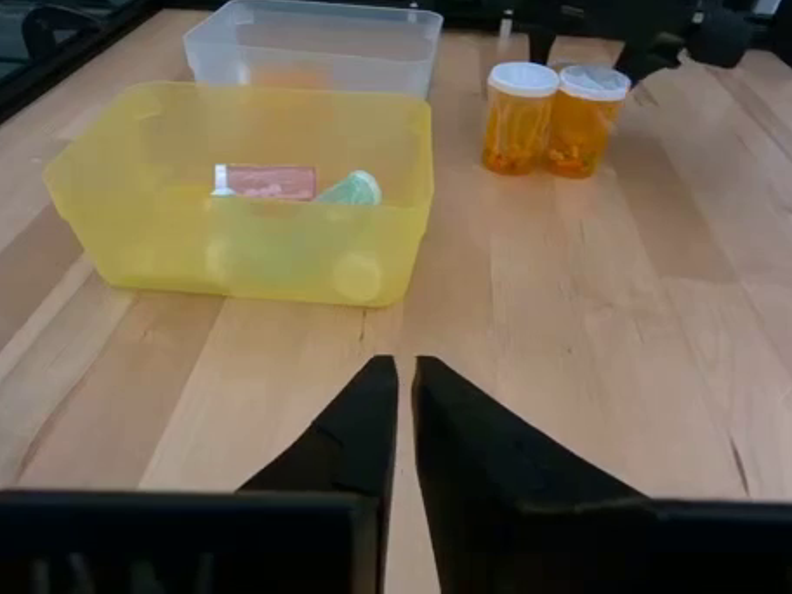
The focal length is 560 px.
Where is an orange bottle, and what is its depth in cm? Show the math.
Pixel: (523, 82)
Endpoints: (515, 173), (525, 63)
Apparent span = sqrt((525 - 515)**2 + (173 - 63)**2) = 110 px
Physical span ~ 7.6 cm
Depth = focal length * physical span / apparent span = 560 * 7.6 / 110 = 38.7 cm
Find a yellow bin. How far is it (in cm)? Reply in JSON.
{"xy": [171, 238], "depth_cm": 27.9}
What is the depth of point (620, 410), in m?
0.257
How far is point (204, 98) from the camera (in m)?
0.353
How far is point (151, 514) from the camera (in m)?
0.034
